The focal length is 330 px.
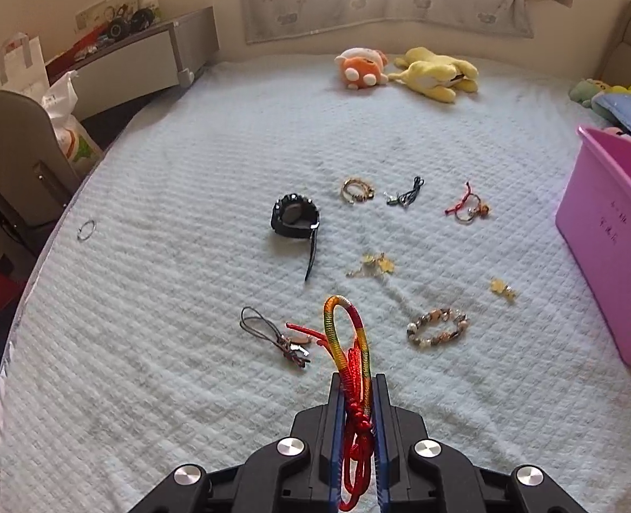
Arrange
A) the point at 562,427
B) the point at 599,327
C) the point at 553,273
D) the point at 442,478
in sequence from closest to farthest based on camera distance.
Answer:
the point at 442,478 → the point at 562,427 → the point at 599,327 → the point at 553,273

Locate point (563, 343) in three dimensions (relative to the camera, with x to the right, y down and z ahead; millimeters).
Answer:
(314, 103, 325)

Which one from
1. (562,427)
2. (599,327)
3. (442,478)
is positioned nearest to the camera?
(442,478)

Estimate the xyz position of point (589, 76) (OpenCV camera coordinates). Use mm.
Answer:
(1284, -972, 1040)

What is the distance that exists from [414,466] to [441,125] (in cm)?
76.3

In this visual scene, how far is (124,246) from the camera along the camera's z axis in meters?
0.506

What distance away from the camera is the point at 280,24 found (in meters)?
1.048

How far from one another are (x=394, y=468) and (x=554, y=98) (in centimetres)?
133.6

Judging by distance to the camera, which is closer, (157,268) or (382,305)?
(382,305)

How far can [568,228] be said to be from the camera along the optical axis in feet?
1.413

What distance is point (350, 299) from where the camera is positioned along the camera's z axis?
1.302 ft

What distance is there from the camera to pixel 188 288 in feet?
1.426

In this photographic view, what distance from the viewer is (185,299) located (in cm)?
42.2

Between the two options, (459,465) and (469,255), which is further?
(469,255)

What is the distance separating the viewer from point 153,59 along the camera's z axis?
0.755m

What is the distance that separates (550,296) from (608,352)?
123mm

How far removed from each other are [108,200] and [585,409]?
0.876m

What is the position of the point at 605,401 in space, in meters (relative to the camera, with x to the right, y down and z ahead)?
(0.359, 0.171, 0.265)

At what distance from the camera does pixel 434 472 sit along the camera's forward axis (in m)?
0.061

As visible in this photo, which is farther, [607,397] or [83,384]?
[83,384]

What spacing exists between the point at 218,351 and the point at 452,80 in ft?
3.026

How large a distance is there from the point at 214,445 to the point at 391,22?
1.389 m

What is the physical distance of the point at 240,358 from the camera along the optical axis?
36.2 cm
